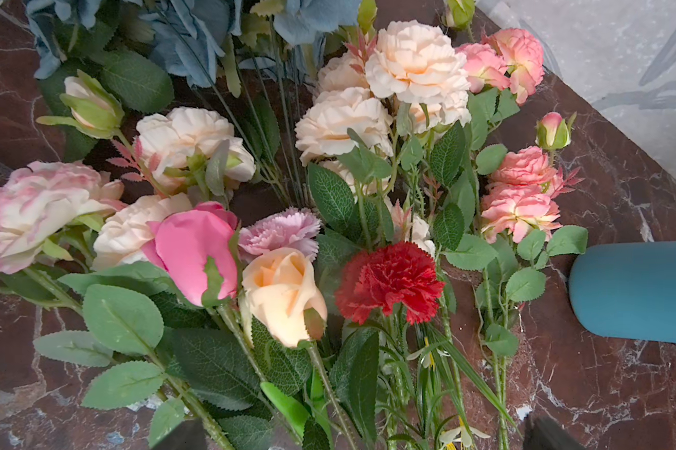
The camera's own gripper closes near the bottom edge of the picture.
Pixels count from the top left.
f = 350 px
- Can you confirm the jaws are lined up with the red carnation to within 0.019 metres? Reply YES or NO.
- NO
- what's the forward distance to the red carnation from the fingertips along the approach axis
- 0.127 metres
